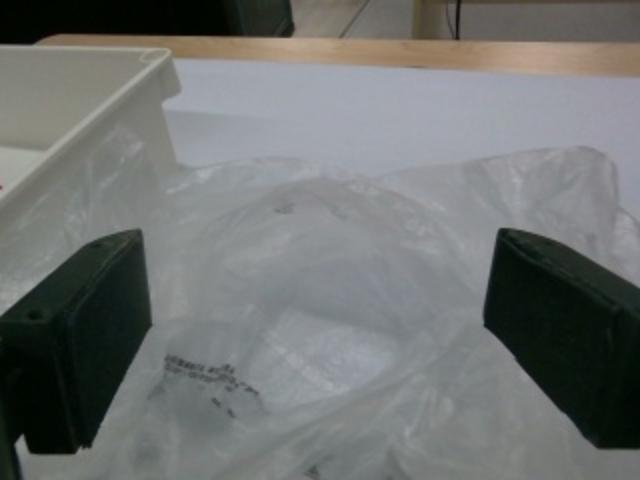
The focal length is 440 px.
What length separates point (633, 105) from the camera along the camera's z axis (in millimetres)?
300

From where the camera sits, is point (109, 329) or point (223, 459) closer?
point (109, 329)

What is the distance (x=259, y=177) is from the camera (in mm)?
274

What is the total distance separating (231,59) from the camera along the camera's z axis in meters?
0.47

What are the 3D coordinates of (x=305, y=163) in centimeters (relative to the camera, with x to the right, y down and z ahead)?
(-1.1, -5.2, 29.3)

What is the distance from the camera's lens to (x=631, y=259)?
21.3 cm

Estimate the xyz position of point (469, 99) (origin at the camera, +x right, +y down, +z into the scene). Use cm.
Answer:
(11.0, -10.5, 32.9)

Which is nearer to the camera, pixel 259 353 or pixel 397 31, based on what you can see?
pixel 259 353

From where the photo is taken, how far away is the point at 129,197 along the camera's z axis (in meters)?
0.24

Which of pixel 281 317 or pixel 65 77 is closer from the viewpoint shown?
pixel 281 317

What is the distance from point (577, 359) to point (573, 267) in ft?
0.05

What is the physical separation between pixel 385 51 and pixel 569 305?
42.2 cm

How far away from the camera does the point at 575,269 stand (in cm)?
8.0

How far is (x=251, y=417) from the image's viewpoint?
0.550ft

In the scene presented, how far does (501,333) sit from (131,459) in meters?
0.14

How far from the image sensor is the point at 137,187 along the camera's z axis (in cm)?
24.6

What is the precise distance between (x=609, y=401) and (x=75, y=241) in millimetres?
220

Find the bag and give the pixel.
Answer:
[321, 291]
